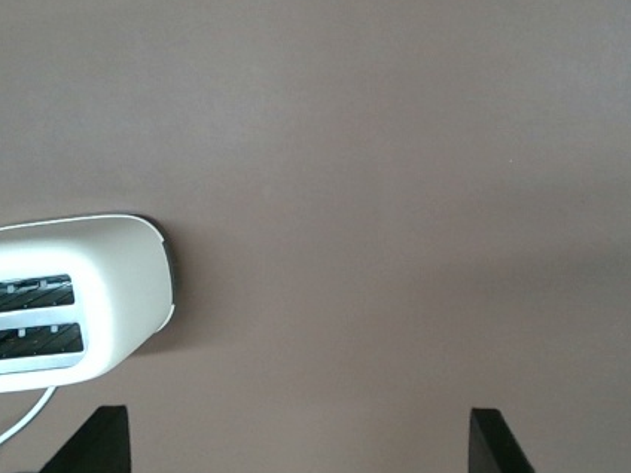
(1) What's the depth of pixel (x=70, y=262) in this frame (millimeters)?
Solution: Depth: 483 mm.
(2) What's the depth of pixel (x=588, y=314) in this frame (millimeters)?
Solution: Depth: 616 mm.
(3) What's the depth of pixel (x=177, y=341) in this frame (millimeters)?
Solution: Depth: 652 mm.
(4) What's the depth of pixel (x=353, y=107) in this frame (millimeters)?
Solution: Depth: 597 mm.
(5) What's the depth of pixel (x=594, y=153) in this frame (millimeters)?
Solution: Depth: 588 mm.
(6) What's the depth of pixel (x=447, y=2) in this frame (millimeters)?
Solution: Depth: 574 mm.
